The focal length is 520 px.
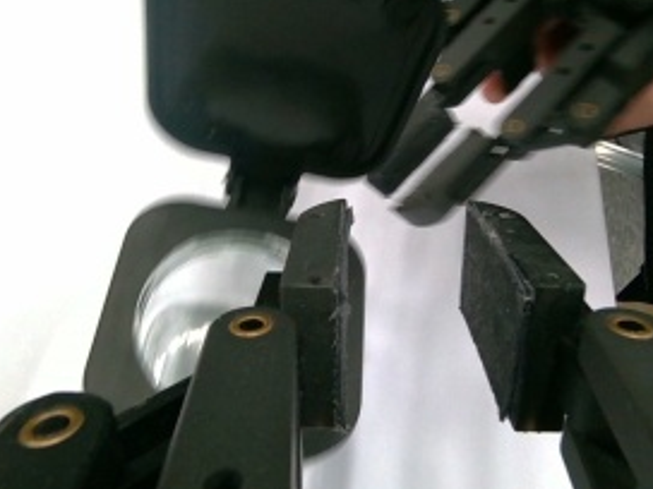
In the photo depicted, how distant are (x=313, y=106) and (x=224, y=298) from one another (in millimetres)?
63

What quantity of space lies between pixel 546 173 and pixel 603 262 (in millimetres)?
65

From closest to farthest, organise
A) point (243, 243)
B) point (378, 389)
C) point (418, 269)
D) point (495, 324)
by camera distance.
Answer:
point (495, 324) → point (243, 243) → point (378, 389) → point (418, 269)

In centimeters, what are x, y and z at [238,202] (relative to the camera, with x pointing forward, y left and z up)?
(17.0, 2.8, 1.4)

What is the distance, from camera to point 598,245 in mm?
305

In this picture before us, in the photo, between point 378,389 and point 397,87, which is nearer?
point 397,87

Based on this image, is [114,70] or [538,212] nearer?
[114,70]

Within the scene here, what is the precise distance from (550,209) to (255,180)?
210 mm

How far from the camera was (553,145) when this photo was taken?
0.166 m

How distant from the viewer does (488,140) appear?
169 mm

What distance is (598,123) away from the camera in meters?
0.158

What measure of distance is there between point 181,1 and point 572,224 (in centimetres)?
26.4

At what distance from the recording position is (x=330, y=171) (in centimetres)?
16.4

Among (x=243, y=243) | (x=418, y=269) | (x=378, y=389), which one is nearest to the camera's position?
(x=243, y=243)

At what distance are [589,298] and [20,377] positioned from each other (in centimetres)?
27.9

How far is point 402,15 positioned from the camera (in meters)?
0.122

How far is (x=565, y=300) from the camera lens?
0.073 metres

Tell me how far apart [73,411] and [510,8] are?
182 mm

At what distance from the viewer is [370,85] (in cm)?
13.7

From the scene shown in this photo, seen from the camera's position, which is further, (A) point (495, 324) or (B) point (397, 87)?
(B) point (397, 87)

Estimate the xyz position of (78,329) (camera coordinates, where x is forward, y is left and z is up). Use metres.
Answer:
(0.218, 0.101, -0.035)

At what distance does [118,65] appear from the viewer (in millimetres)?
284

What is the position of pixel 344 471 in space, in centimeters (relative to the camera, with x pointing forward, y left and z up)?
(21.6, -0.8, -9.4)
